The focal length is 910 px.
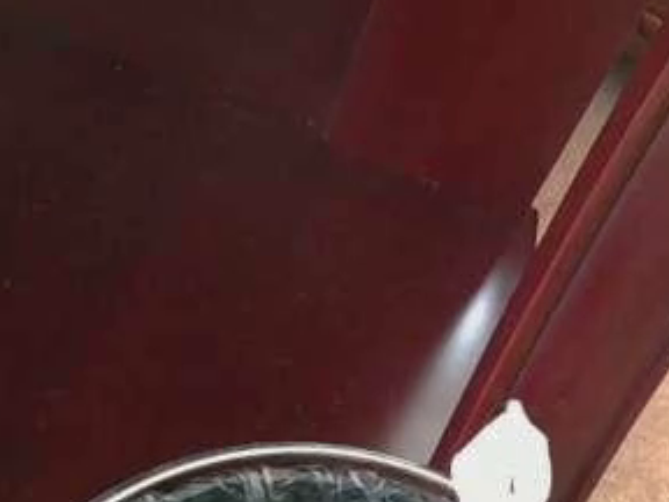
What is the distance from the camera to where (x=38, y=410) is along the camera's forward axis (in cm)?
53.0

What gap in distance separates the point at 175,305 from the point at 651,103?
14.70 inches

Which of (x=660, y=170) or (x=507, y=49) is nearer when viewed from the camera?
(x=660, y=170)

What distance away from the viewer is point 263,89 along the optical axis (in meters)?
0.733

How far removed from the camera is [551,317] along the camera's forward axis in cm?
37.5

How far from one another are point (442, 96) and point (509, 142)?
6.6 cm

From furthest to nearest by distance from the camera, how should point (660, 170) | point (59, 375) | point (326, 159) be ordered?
1. point (326, 159)
2. point (59, 375)
3. point (660, 170)

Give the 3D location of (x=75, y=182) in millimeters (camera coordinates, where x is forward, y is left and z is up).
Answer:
(659, 174, 45)

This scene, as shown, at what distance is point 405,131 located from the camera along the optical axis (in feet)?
2.413

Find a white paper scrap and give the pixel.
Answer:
(502, 461)

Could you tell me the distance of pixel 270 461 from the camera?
0.327 m

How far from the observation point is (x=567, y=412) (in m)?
0.394

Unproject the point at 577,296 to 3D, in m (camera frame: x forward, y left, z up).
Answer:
(0.367, -0.100, -0.018)

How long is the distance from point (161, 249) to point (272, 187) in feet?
0.369

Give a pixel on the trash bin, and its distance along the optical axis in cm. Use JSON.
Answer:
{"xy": [133, 500], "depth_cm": 29.6}

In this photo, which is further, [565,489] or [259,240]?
[259,240]

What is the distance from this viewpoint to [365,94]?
72.2 centimetres

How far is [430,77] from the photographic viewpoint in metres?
0.703

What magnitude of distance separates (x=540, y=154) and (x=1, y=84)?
1.320ft
